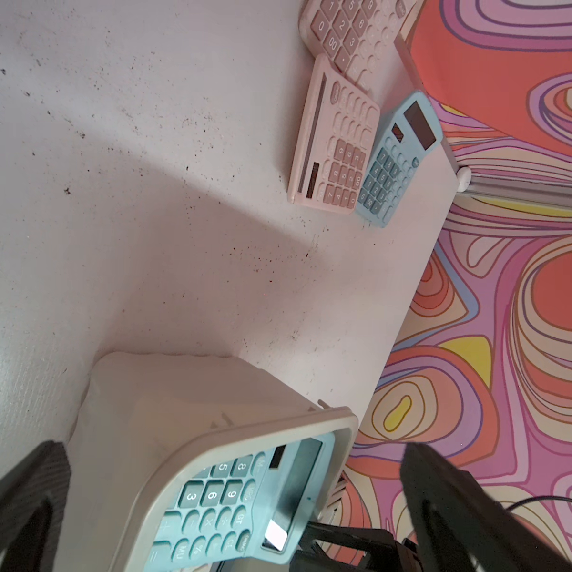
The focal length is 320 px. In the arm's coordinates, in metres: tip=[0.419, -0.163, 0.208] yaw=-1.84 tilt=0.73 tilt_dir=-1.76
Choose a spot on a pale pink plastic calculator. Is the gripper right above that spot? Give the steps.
Pale pink plastic calculator: at (340, 120)
Going straight down, the gripper lands at: (70, 272)
Offset right in the picture ~ 0.264 m
Offset up in the picture ~ 0.093 m
Picture right, in the arm's axes = (cos(yaw), sin(yaw)) = (cos(-1.84), sin(-1.84)) = (-0.266, -0.964)
Picture up, in the arm's axes = (-sin(yaw), cos(yaw)) = (0.964, -0.266)
Move = offset right * picture right + offset up * picture up = 0.264 * (-0.266, -0.964) + 0.093 * (0.964, -0.266) = (0.019, -0.279) m
Target = tip + move = (0.419, -0.163) + (0.019, -0.279) = (0.438, -0.442) m
Length of the move = sqrt(0.019**2 + (-0.279)**2) = 0.280 m
Lined up (within 0.02 m)? 0.280 >= 0.02, so no
